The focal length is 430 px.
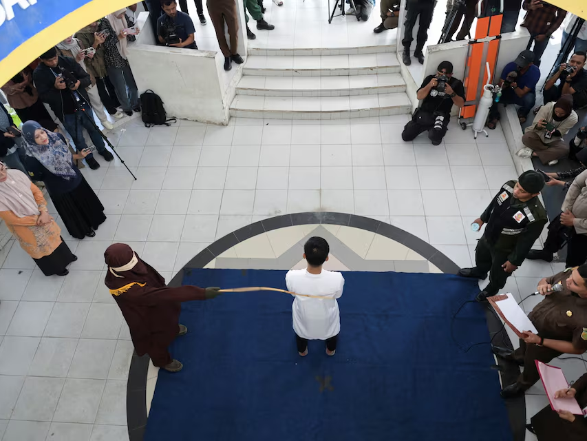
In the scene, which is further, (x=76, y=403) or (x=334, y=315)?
(x=76, y=403)

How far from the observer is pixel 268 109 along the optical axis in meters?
6.88

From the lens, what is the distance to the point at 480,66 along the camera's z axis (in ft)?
20.1

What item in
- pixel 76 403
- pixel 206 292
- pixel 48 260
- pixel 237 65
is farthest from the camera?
pixel 237 65

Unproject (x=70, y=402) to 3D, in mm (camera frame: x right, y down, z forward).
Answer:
(-2137, 1746, 4138)

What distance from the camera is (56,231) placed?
4.79 metres

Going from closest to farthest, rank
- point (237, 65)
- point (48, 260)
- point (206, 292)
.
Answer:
point (206, 292)
point (48, 260)
point (237, 65)

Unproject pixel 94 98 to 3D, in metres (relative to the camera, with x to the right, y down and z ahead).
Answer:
(-3.02, -1.86, 6.55)

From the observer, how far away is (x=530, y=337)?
3285 mm

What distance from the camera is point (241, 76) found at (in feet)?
24.0

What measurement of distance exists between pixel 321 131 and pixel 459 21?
9.04 feet

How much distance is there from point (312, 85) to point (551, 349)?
5.20m

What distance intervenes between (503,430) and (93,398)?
3.80 m

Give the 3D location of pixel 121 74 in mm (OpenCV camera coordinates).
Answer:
(-2629, -2226, 6582)

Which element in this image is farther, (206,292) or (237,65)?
(237,65)

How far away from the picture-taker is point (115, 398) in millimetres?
4145

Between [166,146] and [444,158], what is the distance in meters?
4.16

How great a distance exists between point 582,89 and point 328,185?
12.5 feet

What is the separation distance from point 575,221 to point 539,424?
192 cm

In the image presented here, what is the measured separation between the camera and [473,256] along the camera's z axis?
4.98 meters

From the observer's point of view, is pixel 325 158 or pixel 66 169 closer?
pixel 66 169

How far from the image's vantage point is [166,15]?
625 centimetres

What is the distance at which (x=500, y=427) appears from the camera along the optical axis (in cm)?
372
